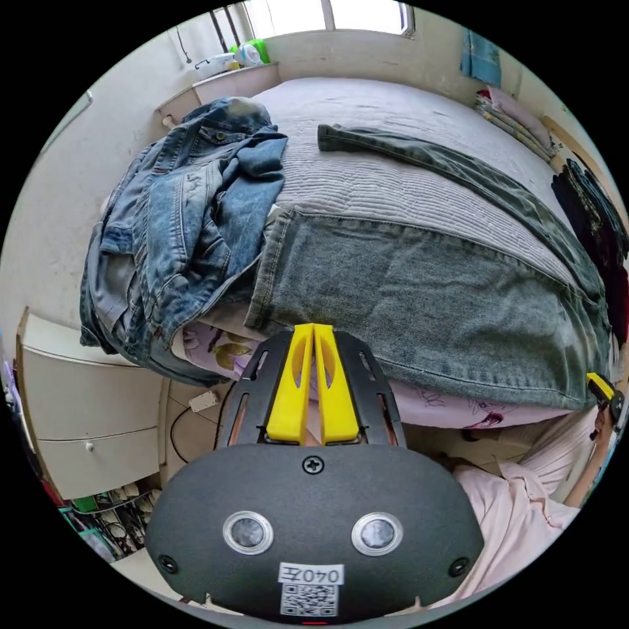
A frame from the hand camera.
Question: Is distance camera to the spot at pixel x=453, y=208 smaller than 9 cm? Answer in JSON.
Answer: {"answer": false}

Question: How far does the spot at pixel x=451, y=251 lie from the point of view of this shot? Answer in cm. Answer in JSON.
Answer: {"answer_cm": 18.5}

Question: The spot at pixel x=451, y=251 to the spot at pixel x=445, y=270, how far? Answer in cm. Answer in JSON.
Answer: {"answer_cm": 3.0}

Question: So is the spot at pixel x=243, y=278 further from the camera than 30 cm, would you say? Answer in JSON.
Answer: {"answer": false}

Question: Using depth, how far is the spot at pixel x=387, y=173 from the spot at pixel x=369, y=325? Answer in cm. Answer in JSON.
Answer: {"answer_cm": 26.8}

